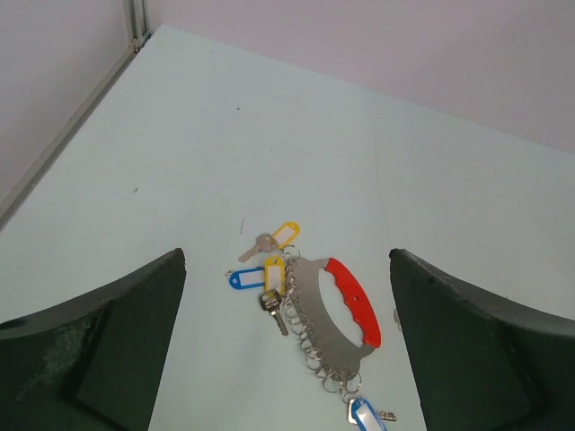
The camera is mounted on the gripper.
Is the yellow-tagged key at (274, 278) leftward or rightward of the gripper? left
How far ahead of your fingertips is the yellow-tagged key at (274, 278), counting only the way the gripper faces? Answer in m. 0.125 metres
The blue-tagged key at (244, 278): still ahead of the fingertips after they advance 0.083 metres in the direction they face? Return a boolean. true
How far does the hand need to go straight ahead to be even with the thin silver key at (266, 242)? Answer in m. 0.175 metres
